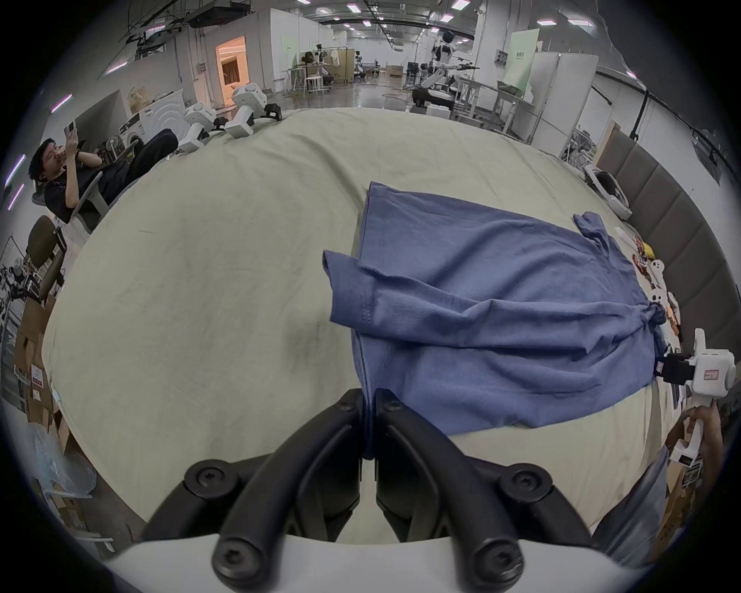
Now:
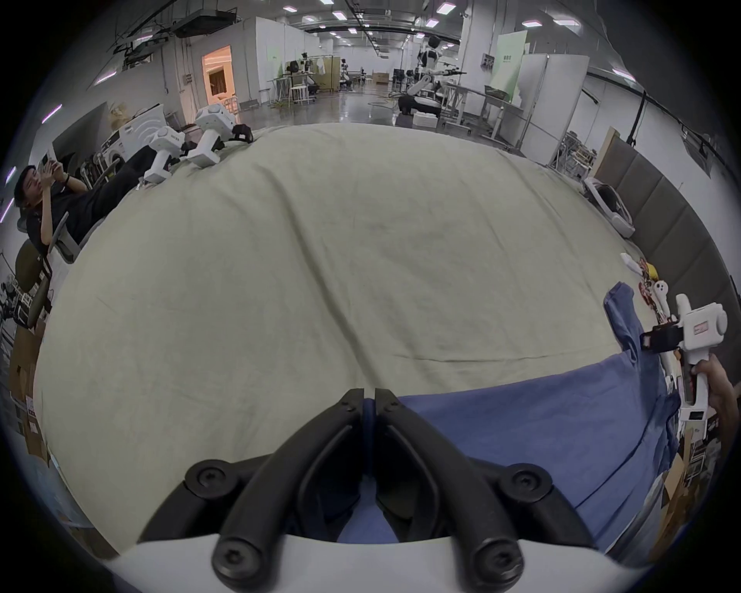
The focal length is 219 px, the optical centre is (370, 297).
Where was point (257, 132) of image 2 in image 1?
[286, 112]
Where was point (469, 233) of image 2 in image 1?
[472, 185]
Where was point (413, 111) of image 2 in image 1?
[427, 104]
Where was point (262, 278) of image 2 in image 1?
[310, 198]
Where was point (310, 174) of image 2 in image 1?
[341, 141]
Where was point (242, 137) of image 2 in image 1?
[273, 114]
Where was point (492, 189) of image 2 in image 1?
[494, 162]
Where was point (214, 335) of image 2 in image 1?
[268, 233]
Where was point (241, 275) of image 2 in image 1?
[292, 197]
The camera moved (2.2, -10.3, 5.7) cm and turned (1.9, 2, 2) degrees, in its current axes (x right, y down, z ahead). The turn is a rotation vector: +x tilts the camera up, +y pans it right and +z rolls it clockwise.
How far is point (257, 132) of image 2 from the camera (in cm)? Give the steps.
Same point in image 1: (286, 112)
Lens distortion: too large to triangulate
Estimated depth ≈ 58.0 cm
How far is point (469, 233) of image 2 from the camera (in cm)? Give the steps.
Same point in image 1: (472, 185)
Lens distortion: too large to triangulate
Estimated depth ≈ 28.8 cm
